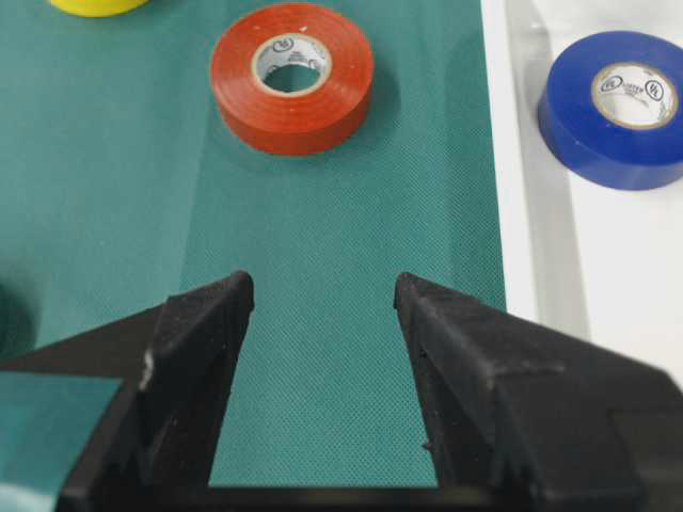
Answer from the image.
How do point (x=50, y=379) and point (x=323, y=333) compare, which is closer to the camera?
Point (x=50, y=379)
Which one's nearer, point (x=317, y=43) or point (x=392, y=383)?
Point (x=392, y=383)
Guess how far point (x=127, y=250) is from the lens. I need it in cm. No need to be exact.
About 30 centimetres
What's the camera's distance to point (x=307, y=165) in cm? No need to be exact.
About 31 centimetres
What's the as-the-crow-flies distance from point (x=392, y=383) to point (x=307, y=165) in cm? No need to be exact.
About 11 centimetres
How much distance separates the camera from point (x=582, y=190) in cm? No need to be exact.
About 31 centimetres
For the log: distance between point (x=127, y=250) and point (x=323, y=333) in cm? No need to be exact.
About 9 centimetres
